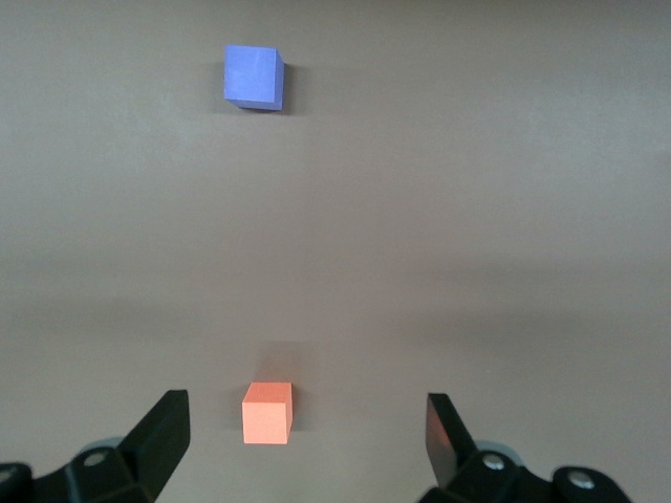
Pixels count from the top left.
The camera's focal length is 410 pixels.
the orange block near (267, 411) distance from lens:
21.8 inches
lens-to-purple block near (254, 77) distance:
18.5 inches
pixel (182, 264) depth estimate:
22.6 inches
farther from camera (pixel (430, 385) vs pixel (149, 61)):
pixel (430, 385)
pixel (553, 445) depth estimate:
24.5 inches
pixel (403, 41) camera depth:
20.3 inches
pixel (553, 445) to the purple block near (254, 77) dist:
26.8 inches
